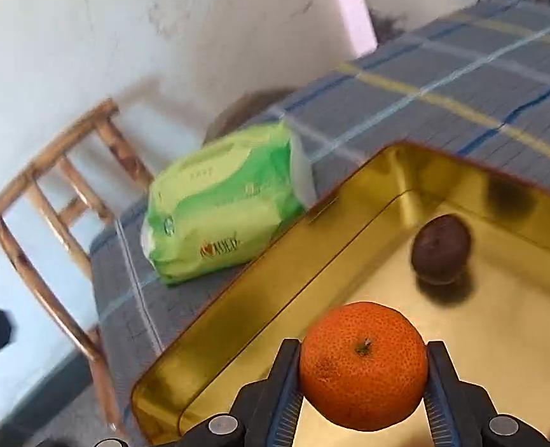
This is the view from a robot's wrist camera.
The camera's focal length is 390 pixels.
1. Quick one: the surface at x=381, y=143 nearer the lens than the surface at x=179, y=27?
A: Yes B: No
A
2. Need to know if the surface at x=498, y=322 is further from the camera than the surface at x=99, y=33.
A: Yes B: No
B
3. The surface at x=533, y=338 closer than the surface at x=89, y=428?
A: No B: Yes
B
